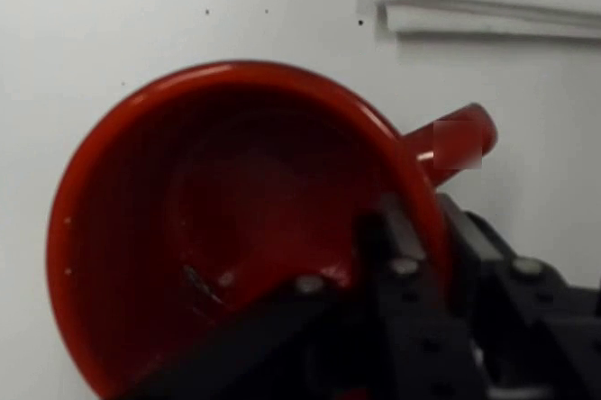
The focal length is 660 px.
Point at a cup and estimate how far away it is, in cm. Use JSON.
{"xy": [232, 166], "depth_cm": 20.8}
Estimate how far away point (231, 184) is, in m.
0.210
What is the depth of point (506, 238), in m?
0.241
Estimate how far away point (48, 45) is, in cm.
24.5
